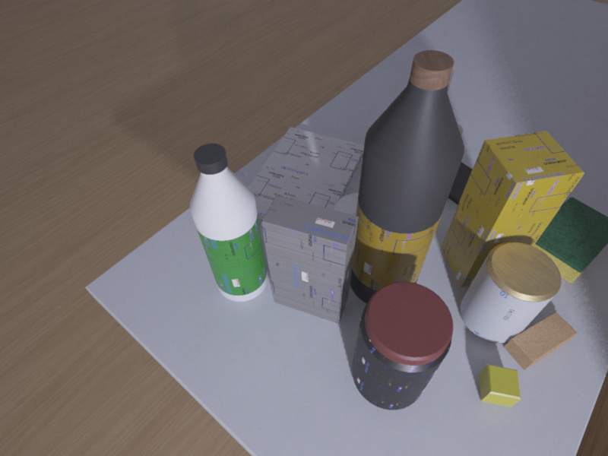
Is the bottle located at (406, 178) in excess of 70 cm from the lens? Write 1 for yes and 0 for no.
0
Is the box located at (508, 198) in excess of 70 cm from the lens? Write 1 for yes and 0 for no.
0
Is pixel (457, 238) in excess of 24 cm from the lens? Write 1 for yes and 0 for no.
1
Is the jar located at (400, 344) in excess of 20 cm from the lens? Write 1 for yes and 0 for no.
1
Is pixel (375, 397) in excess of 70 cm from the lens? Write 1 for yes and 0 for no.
0
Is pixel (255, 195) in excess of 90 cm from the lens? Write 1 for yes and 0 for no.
0
